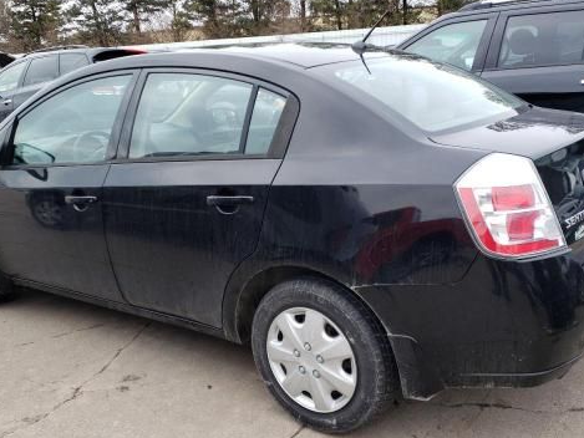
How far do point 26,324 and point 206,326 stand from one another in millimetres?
1595

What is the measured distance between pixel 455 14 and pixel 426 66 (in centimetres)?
278

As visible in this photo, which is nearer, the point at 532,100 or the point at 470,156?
the point at 470,156

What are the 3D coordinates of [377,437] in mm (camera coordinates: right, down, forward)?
(361, 919, 2648)

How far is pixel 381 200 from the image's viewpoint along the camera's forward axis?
7.64 feet

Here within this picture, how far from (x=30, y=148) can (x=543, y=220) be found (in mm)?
2886

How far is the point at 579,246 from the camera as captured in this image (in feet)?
7.65

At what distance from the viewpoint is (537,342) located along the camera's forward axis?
7.15ft

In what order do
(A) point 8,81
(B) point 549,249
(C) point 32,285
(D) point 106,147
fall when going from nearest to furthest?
(B) point 549,249 → (D) point 106,147 → (C) point 32,285 → (A) point 8,81

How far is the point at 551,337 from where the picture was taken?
2.18 meters

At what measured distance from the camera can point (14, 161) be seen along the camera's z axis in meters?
3.82

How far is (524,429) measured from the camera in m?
2.65

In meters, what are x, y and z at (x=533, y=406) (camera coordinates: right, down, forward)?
(1.07, 0.83, 2.81)

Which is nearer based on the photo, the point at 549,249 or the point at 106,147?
the point at 549,249

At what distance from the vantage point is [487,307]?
7.18ft

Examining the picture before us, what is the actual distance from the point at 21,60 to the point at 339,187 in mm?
9814

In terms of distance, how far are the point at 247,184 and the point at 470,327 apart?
3.47ft

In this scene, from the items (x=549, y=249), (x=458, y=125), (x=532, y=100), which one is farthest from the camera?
(x=532, y=100)

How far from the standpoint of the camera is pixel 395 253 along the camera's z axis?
2.30 m

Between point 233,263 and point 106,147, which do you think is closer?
point 233,263

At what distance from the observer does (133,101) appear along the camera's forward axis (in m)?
3.20

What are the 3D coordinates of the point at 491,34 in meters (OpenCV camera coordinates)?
(1.69, -1.57, 5.47)

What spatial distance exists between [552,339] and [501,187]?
0.55 m
